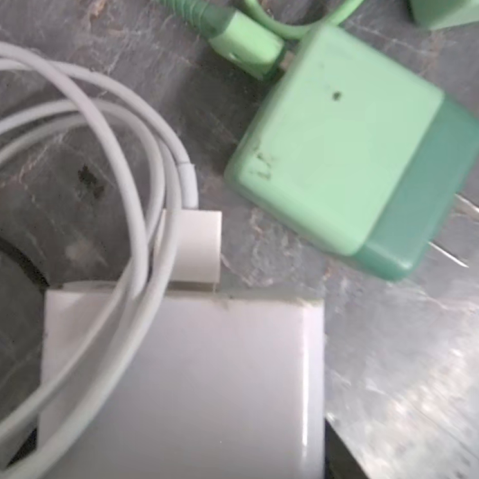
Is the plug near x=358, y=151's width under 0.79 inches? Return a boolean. false
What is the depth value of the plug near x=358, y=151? Close to 3.5 inches.
